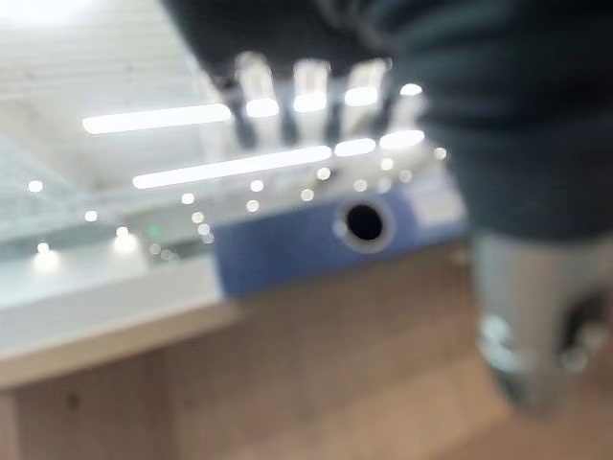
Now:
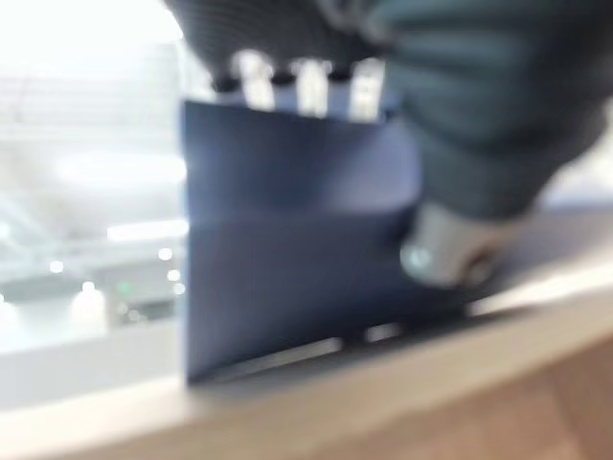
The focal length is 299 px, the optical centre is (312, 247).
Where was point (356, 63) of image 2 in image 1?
on the gripper
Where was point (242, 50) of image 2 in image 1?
on the gripper
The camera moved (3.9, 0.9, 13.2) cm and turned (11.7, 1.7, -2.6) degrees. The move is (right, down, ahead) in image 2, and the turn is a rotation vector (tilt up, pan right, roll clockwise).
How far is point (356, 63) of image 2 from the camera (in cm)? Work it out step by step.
Match in image 1: it moves with the camera, so can't triangulate
Depth by eye ≈ 8.2 cm
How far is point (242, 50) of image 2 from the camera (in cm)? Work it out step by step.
Match in image 1: it moves with the camera, so can't triangulate
Depth by eye ≈ 7.4 cm
